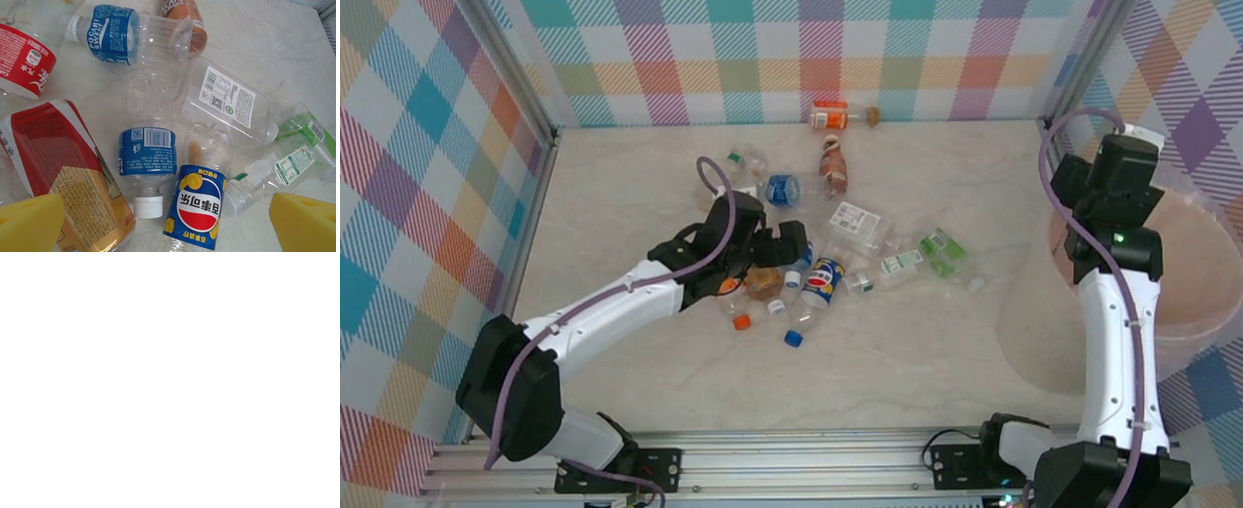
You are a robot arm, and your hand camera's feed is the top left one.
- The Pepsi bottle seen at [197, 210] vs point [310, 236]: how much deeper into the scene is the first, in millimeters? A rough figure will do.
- 136 millimeters
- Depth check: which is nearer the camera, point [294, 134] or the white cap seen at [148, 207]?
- the white cap seen at [148, 207]
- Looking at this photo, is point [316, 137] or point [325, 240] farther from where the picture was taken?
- point [316, 137]
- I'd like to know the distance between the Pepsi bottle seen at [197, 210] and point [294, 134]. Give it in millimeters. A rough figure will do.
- 212 millimeters
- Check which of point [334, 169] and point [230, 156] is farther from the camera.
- point [334, 169]
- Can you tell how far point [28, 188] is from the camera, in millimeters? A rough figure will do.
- 164 millimeters
